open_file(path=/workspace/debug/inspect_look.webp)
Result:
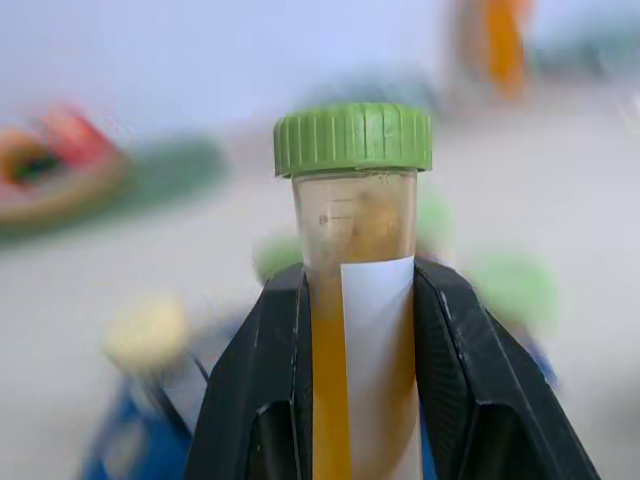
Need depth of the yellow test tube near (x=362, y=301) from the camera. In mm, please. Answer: Somewhere near 83mm.
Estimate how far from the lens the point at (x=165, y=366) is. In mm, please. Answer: I'd say 191mm.
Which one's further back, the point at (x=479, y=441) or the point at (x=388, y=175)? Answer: The point at (x=388, y=175) is the farther one.
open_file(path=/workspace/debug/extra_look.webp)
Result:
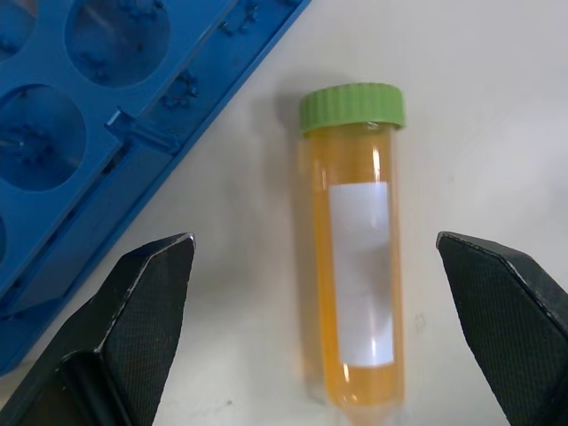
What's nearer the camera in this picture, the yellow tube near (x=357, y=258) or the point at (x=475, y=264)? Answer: Going with the point at (x=475, y=264).
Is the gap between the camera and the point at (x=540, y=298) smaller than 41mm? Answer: no
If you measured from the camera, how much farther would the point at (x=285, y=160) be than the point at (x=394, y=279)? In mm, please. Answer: It's 22mm farther away.
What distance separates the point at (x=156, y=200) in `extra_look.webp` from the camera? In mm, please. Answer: About 146mm from the camera.
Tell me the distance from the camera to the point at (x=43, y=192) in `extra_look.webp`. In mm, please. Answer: Somewhere near 100mm.
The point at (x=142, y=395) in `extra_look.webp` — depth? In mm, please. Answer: Approximately 67mm.
